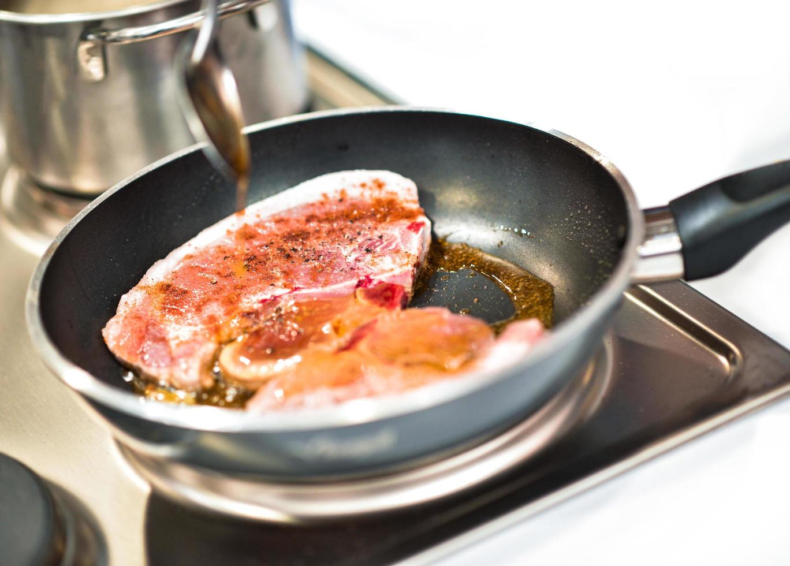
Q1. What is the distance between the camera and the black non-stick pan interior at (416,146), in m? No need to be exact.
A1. Depth: 0.57 m.

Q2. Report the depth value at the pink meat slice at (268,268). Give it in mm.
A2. It's 528 mm away.

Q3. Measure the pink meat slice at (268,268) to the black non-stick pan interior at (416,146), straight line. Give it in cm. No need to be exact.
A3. approx 10 cm

